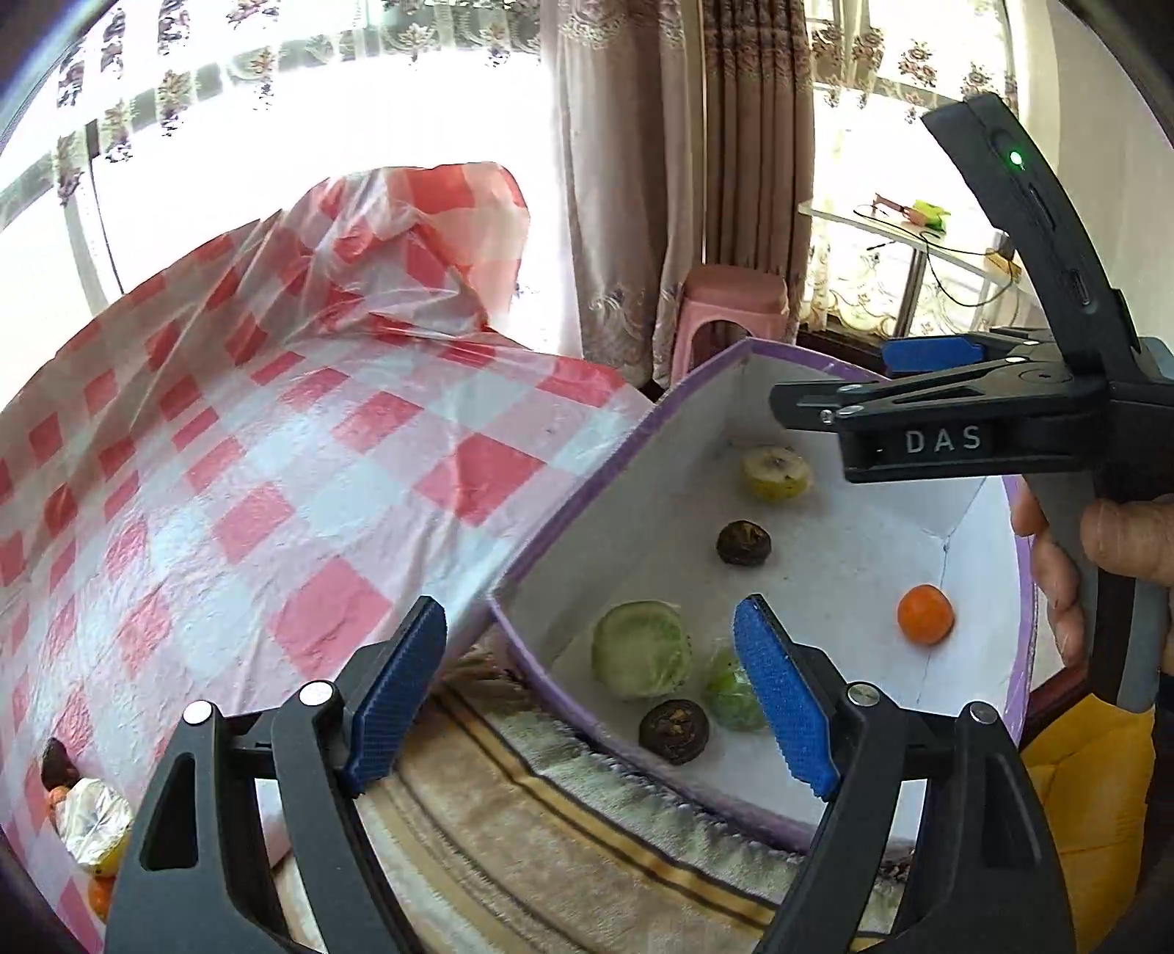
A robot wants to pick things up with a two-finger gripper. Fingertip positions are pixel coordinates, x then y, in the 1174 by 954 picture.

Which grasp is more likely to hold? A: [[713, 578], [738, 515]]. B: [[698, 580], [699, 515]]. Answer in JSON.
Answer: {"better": "A", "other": "misses"}

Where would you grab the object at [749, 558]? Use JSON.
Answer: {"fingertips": [[732, 586], [748, 517]]}

